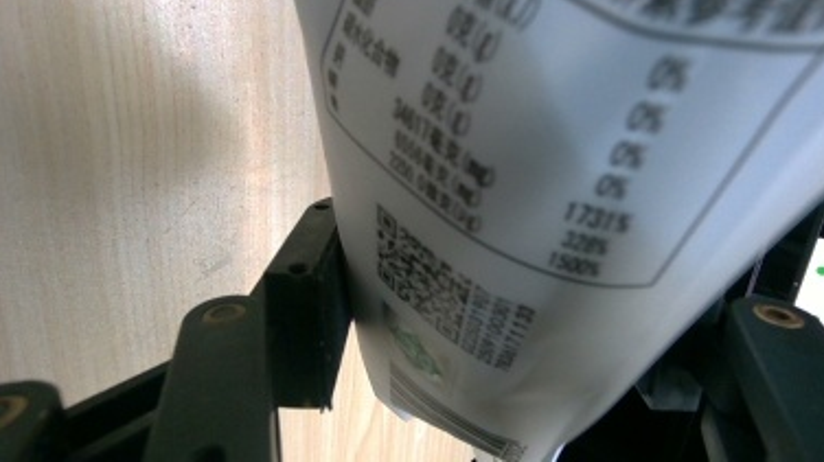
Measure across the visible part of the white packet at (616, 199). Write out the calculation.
Physical size ≈ 5.9 cm
Endpoints: (336, 199), (816, 199)
Size in pixels = 816 - 336 = 480 px
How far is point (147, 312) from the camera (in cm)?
15.5
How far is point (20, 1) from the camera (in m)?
0.113
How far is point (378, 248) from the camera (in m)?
0.071
